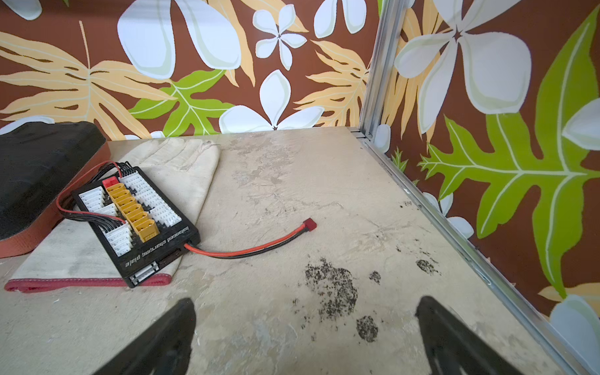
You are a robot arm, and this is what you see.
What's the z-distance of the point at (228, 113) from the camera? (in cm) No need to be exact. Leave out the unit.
46

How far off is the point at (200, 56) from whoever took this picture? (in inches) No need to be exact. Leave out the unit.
16

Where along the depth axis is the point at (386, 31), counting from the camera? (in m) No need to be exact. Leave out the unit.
0.43

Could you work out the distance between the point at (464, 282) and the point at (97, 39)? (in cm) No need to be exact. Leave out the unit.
59

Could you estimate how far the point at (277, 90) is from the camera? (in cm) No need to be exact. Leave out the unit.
46

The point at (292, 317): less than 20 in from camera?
yep

